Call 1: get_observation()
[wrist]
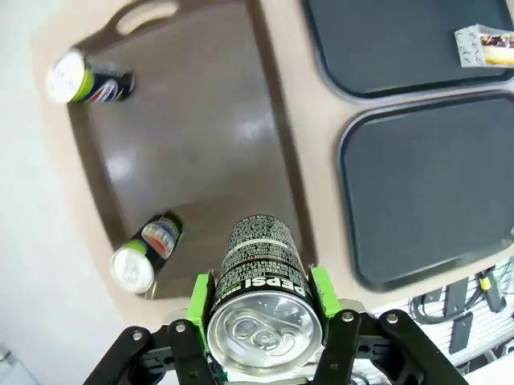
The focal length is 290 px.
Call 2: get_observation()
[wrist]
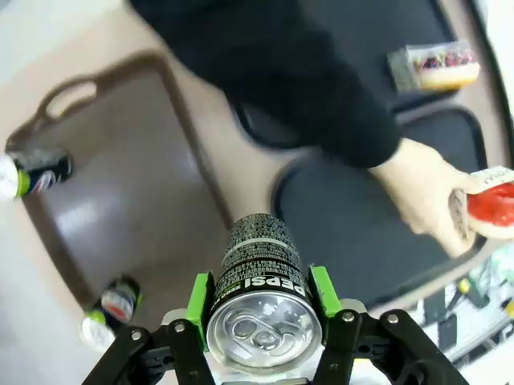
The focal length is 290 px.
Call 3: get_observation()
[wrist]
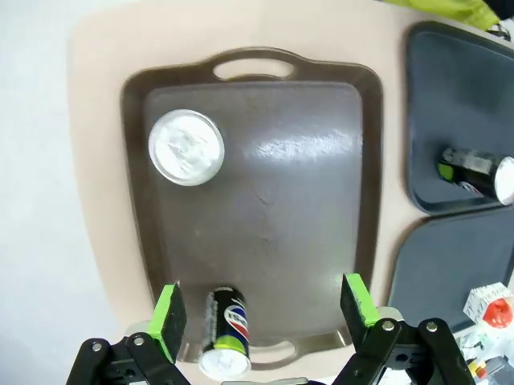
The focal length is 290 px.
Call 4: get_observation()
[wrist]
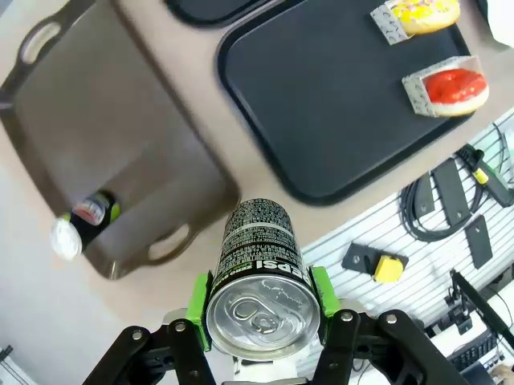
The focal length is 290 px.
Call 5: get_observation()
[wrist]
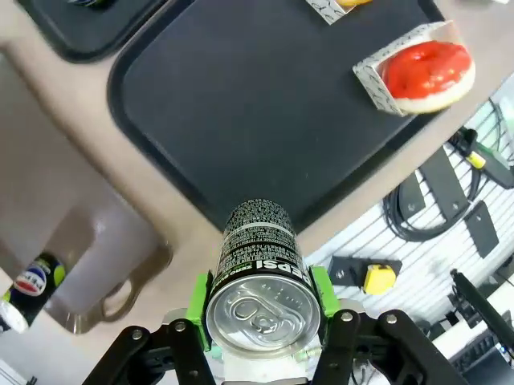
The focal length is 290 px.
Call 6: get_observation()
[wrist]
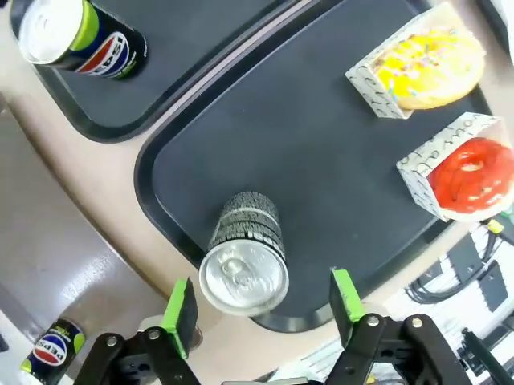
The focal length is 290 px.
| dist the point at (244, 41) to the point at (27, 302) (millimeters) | 444 |
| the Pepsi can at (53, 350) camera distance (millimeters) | 256 |
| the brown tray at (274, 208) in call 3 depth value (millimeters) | 339 |
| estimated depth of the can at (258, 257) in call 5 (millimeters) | 123 |
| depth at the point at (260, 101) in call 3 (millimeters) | 304 |
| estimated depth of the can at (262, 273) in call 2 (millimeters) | 119 |
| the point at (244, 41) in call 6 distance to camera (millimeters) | 225 |
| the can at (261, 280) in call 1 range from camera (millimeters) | 117 |
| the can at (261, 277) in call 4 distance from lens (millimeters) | 111 |
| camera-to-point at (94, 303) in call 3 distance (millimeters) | 364 |
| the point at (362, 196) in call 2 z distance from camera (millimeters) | 365 |
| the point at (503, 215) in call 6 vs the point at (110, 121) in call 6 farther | point at (503, 215) in call 6 |
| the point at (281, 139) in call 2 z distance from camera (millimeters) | 343 |
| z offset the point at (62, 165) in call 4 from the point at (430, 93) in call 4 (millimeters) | 96 |
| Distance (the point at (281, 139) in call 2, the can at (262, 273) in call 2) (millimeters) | 247 |
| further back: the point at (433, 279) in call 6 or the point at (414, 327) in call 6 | point at (433, 279) in call 6 |
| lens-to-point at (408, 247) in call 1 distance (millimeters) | 383 |
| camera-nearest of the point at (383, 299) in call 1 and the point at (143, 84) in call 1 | point at (143, 84) in call 1 |
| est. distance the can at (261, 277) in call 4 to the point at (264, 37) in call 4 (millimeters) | 314 |
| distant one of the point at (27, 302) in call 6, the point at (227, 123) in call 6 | point at (27, 302) in call 6 |
